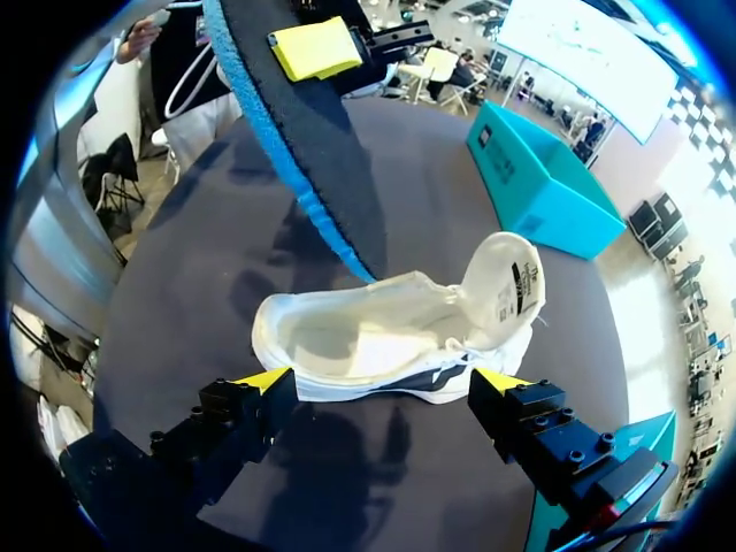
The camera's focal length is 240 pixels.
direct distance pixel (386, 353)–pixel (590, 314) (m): 0.432
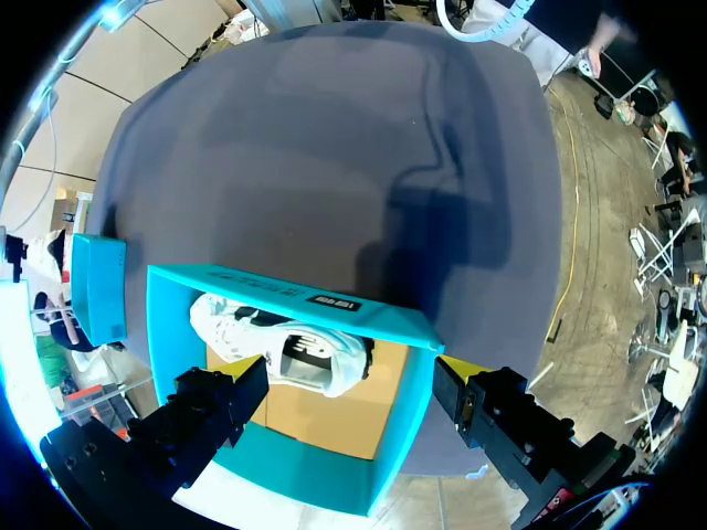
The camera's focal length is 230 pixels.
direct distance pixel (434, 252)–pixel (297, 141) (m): 0.280
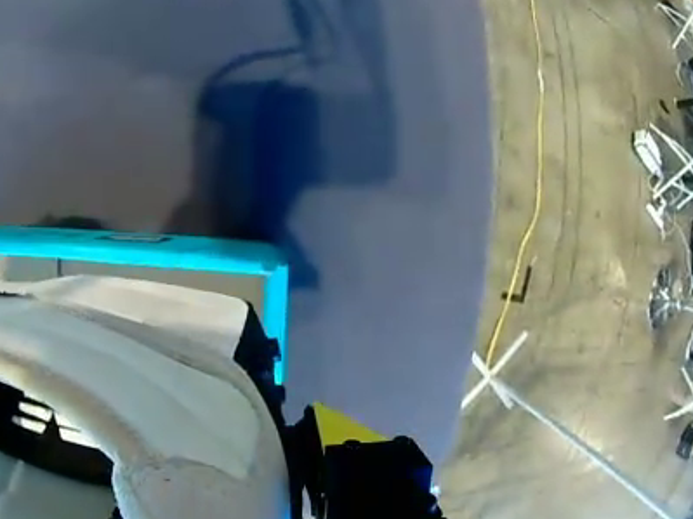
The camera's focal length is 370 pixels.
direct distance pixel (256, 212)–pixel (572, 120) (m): 1.619
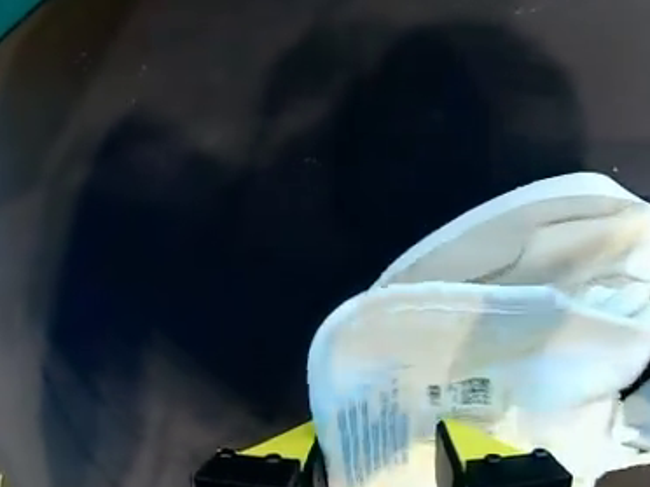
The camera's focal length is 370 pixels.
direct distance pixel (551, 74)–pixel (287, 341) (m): 0.179
